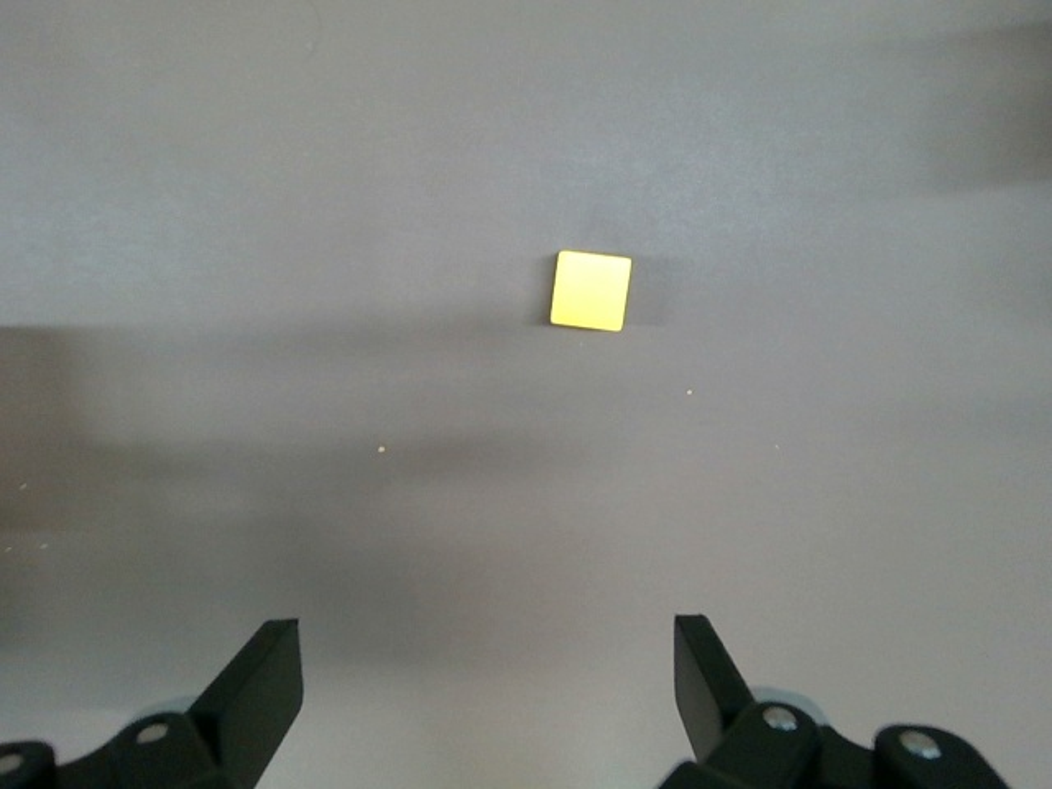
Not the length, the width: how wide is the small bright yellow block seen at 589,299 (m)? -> about 0.049 metres
